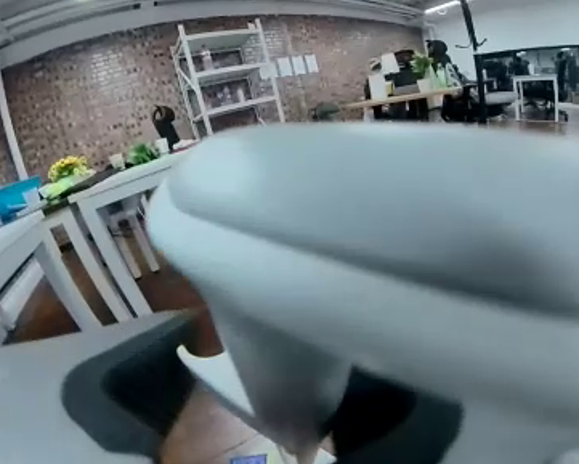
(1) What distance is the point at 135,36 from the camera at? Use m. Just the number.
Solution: 2.005
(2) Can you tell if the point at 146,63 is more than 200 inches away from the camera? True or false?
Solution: false
